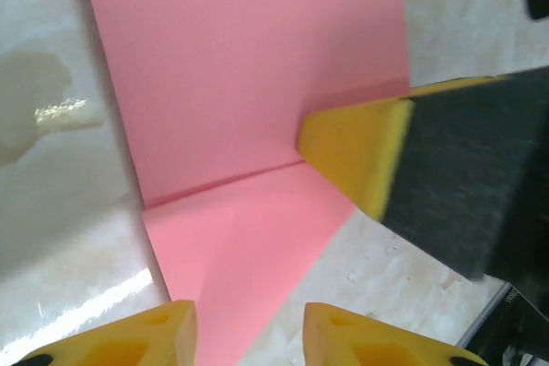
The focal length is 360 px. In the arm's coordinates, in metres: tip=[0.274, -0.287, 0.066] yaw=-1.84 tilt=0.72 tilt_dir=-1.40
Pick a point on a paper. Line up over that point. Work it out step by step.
Paper: at (245, 82)
Where the gripper would land: (162, 259)
Offset right in the picture ≈ 0.035 m
Offset up in the picture ≈ 0.066 m
Picture right, in the arm's axes = (cos(yaw), sin(yaw)) = (cos(-1.84), sin(-1.84)) = (-0.266, -0.964)
Picture up, in the arm's axes = (-sin(yaw), cos(yaw)) = (0.964, -0.266)
Move = offset right · picture right + offset up · picture up = 0.035 · (-0.266, -0.964) + 0.066 · (0.964, -0.266) = (0.054, -0.051) m
New position = tip + move = (0.274, -0.287) + (0.054, -0.051) = (0.328, -0.338) m
Length of the move = √(0.054² + (-0.051)²) = 0.074 m
Lined up before the move (within 0.02 m)? 0.074 ≥ 0.02, so no
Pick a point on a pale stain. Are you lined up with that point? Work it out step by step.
Pale stain: at (15, 110)
Where the gripper would land: (162, 259)
Offset right in the picture ≈ -0.043 m
Offset up in the picture ≈ 0.054 m
Picture right, in the arm's axes = (cos(yaw), sin(yaw)) = (cos(-1.84), sin(-1.84)) = (-0.266, -0.964)
Picture up, in the arm's axes = (-sin(yaw), cos(yaw)) = (0.964, -0.266)
Move = offset right · picture right + offset up · picture up = -0.043 · (-0.266, -0.964) + 0.054 · (0.964, -0.266) = (0.063, 0.027) m
New position = tip + move = (0.274, -0.287) + (0.063, 0.027) = (0.337, -0.260) m
Length of the move = √(0.063² + 0.027²) = 0.069 m
Lined up (within 0.02 m)? 0.069 ≥ 0.02, so no
